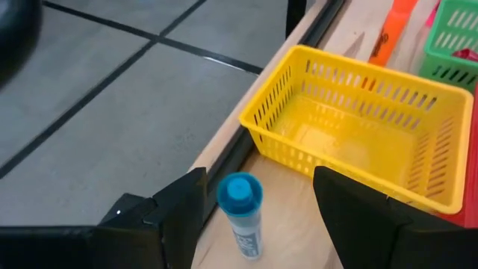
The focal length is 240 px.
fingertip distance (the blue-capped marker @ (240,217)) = 2.1 cm.
